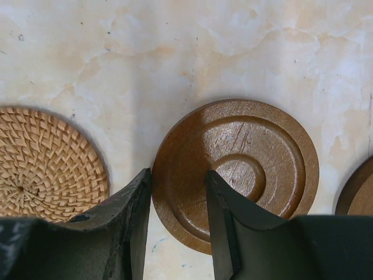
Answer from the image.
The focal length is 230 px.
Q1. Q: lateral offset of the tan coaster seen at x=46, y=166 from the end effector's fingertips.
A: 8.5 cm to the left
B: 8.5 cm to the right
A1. A: 8.5 cm to the left

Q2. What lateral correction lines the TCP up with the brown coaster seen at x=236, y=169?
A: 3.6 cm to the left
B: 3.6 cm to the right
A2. B: 3.6 cm to the right

